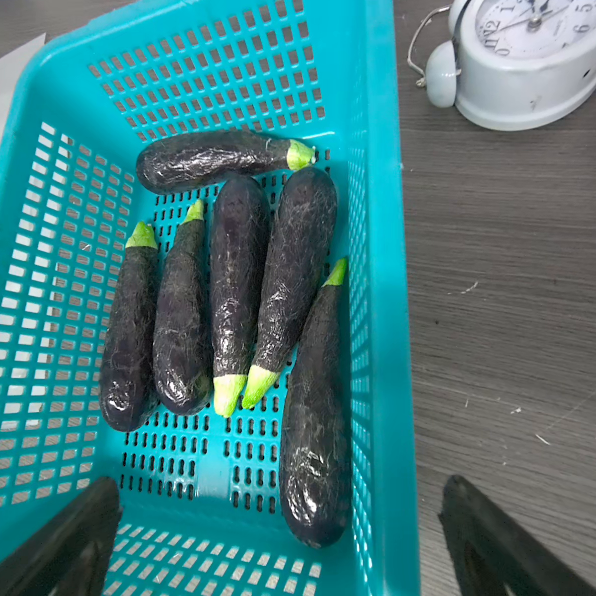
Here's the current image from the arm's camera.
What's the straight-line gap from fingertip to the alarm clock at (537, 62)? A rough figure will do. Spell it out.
Twenty-four centimetres.
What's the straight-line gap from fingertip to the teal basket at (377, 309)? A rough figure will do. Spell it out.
Seven centimetres.
